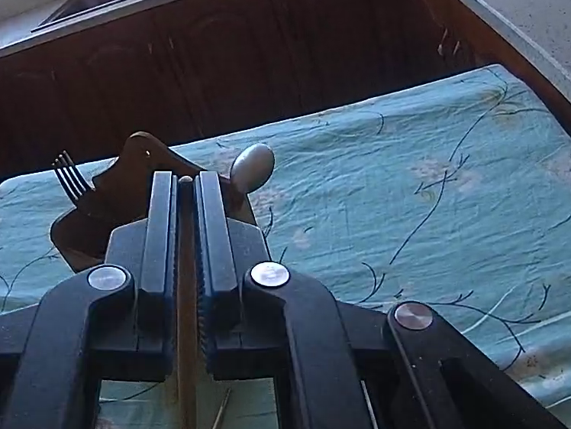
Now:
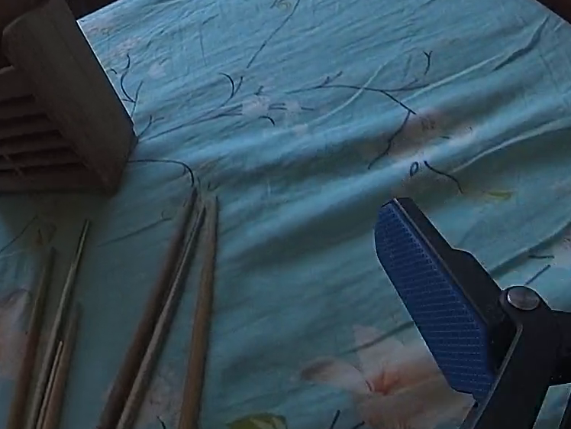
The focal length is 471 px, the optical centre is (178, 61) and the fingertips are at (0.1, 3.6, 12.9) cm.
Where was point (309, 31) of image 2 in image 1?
[449, 235]
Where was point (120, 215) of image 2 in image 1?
[263, 391]
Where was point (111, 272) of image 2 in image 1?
out of view
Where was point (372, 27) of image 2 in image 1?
[505, 245]
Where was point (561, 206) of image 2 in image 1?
out of view
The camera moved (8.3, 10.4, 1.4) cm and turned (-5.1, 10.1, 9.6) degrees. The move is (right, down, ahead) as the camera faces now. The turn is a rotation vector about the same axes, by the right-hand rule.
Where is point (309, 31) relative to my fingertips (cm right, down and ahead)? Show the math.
Match in image 1: (449, 235)
Lens distortion: too large to triangulate
Estimated depth ≈ 36.2 cm
Right of the camera ≈ 10.3 cm
Down from the camera ≈ -2.3 cm
From the fingertips = (right, down, depth) - fingertips = (10.3, -2.3, 36.2) - (0.1, 3.6, 12.9) = (10.2, -5.9, 23.3) cm
If I closed now, would that point be between the fingertips? no
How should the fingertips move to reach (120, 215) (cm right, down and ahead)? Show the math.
Match in image 1: (263, 391)
Lens distortion: too large to triangulate
Estimated depth ≈ 28.6 cm
Right of the camera ≈ -3.7 cm
Down from the camera ≈ 9.7 cm
From the fingertips = (right, down, depth) - fingertips = (-3.7, 9.7, 28.6) - (0.1, 3.6, 12.9) = (-3.8, 6.1, 15.7) cm
If I closed now, would that point be between the fingertips? no
